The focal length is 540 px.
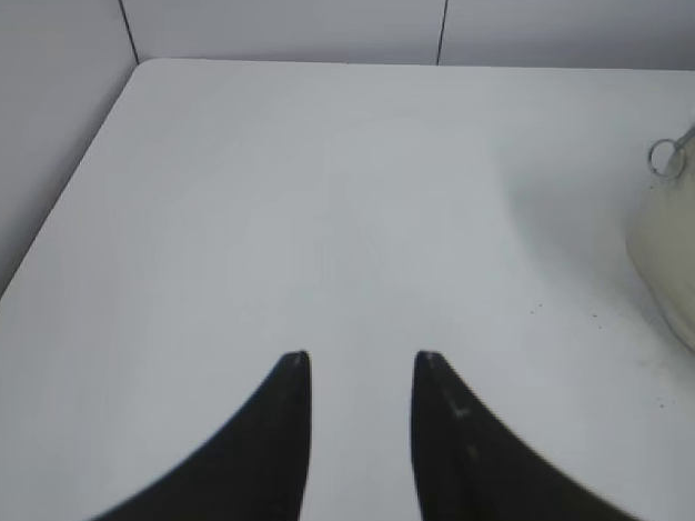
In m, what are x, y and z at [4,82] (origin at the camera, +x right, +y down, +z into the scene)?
(-0.297, -0.154, 0.475)

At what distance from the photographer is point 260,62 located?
0.71 meters

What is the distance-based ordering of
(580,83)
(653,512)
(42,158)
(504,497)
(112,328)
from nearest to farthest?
(504,497) < (653,512) < (112,328) < (42,158) < (580,83)

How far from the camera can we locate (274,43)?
0.71 m

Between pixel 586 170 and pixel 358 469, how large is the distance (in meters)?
0.39

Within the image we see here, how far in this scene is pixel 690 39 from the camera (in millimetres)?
703

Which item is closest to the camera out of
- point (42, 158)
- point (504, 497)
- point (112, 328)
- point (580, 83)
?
point (504, 497)

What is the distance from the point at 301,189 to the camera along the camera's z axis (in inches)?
21.34

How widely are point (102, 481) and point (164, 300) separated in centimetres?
14.4

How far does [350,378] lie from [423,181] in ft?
0.78

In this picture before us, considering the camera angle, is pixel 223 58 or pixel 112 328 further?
pixel 223 58

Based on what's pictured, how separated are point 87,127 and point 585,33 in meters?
0.62

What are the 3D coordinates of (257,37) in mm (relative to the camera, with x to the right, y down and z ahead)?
(-117, -288, 699)

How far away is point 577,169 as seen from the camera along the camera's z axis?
0.57 meters

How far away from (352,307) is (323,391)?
0.08 m

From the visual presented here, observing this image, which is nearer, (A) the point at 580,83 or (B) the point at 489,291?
(B) the point at 489,291

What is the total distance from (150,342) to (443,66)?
0.52m

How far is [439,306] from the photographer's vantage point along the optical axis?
447mm

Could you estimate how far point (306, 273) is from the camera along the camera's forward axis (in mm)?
468

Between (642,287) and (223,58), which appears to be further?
(223,58)

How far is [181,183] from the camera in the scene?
546 mm

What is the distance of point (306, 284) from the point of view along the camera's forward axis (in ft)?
1.51

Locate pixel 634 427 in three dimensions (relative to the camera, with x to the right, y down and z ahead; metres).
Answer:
(0.196, 0.114, 0.380)
